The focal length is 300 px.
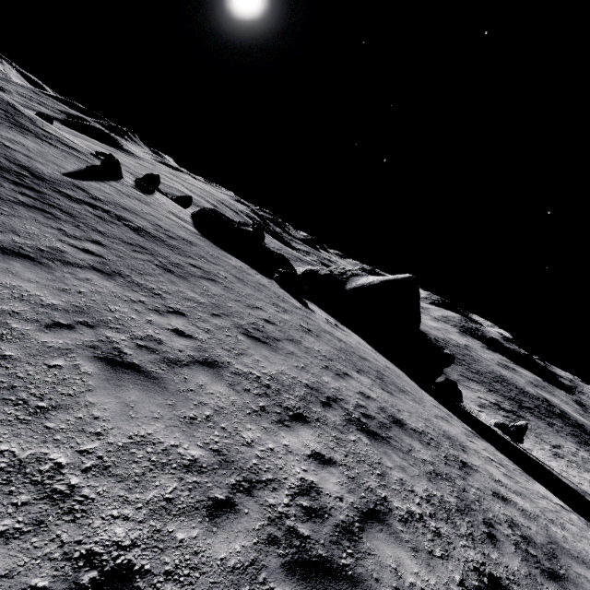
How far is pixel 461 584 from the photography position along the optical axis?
4.47 meters

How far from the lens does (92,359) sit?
15.9 feet

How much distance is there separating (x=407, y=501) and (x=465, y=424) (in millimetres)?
10266

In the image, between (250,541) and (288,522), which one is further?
(288,522)

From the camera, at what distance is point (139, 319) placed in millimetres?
6629

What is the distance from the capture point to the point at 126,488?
3.35 meters

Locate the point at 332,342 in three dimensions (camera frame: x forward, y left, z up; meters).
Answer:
(12.82, -1.62, -2.06)

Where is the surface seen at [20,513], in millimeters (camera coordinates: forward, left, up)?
(2709, 2519, -2011)

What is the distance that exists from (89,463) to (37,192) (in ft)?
38.3

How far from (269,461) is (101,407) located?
104 inches

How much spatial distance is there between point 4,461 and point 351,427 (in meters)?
6.15

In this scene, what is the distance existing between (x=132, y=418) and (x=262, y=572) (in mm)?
2529

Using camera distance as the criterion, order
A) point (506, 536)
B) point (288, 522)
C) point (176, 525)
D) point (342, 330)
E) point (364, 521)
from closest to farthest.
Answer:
point (176, 525) < point (288, 522) < point (364, 521) < point (506, 536) < point (342, 330)

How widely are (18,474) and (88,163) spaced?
75.8 ft

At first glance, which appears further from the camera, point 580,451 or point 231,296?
point 580,451

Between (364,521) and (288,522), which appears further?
(364,521)

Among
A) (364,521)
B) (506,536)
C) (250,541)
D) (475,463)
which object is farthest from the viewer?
(475,463)

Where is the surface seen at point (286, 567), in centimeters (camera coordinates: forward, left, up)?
(343, 10, -317)

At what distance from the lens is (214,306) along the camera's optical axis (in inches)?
373

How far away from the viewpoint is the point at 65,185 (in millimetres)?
13242

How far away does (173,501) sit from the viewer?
3465 millimetres

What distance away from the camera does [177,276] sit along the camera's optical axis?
403 inches

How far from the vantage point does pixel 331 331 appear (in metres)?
14.7
